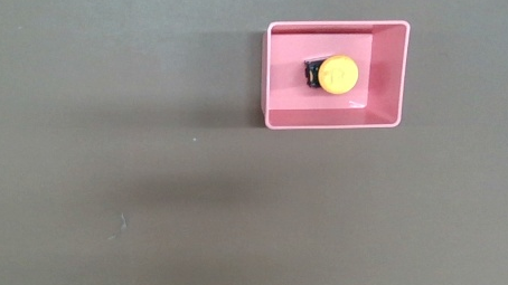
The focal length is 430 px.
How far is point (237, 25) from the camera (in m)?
0.494
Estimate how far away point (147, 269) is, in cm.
56.9
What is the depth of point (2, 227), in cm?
54.9
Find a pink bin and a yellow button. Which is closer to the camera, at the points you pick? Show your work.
Pink bin: at (293, 105), depth ≈ 51.9 cm
Yellow button: at (338, 70), depth ≈ 42.8 cm
Compare the depths: 42.8 < 51.9
Closer to the camera: yellow button
